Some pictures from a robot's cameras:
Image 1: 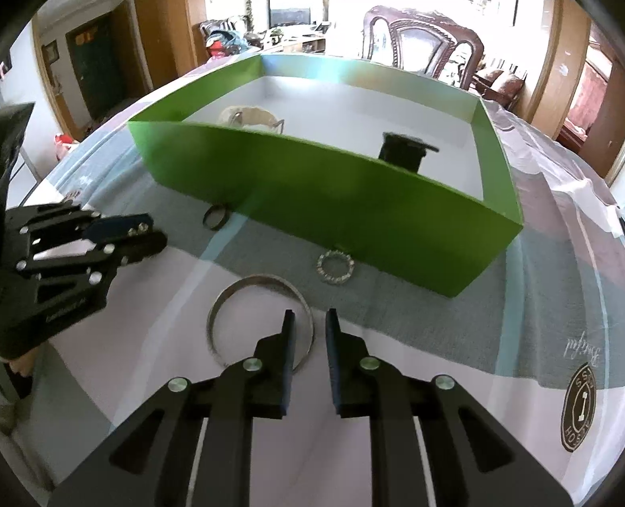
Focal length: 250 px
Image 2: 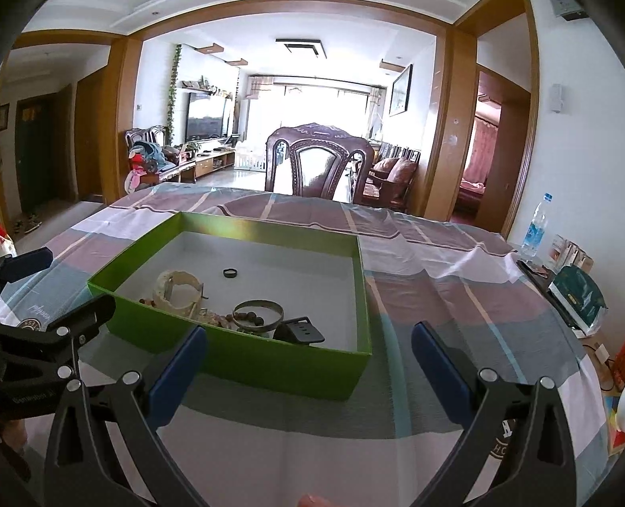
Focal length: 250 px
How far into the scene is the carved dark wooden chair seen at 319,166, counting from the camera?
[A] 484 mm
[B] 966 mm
B
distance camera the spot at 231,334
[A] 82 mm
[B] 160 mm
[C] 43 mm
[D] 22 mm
B
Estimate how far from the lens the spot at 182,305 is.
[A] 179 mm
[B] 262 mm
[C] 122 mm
B
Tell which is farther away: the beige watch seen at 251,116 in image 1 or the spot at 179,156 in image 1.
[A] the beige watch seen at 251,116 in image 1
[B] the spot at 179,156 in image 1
A
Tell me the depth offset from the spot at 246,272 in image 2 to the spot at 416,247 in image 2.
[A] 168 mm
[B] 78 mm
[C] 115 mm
A
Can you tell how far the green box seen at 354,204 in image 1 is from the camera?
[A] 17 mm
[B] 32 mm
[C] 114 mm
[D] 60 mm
C
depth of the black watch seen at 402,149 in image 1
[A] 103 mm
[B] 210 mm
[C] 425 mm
A
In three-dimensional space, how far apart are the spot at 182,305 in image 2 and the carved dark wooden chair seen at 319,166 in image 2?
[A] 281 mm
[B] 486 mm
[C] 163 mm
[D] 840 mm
D
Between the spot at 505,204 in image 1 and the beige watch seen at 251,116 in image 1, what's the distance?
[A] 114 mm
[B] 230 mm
B
